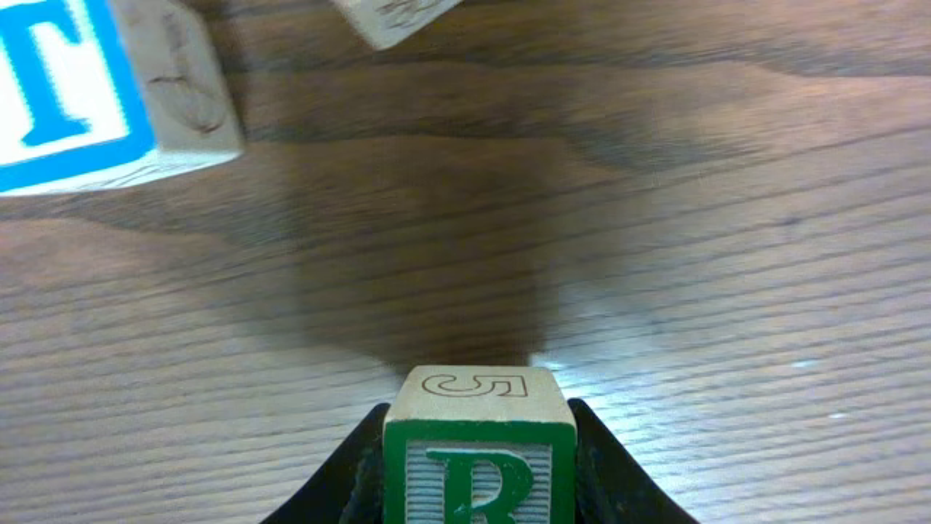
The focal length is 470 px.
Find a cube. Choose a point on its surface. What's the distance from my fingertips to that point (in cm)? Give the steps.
Where the fingertips would meet: pixel (464, 430), depth ≈ 9.5 cm
Cube: pixel (480, 422), depth ≈ 7.1 cm
Ahead = object depth − fingertip depth = 7.1 − 9.5 = -2.4 cm
Right of the fingertips ≈ 0.3 cm
Down from the fingertips ≈ -1.0 cm
Straight-line distance = √(ahead² + right² + down²) = √((-2.4)² + 0.3² + (-1.0)²) = 2.6 cm
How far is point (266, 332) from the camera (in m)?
0.111
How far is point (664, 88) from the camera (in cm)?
10.1
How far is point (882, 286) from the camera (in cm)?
11.1
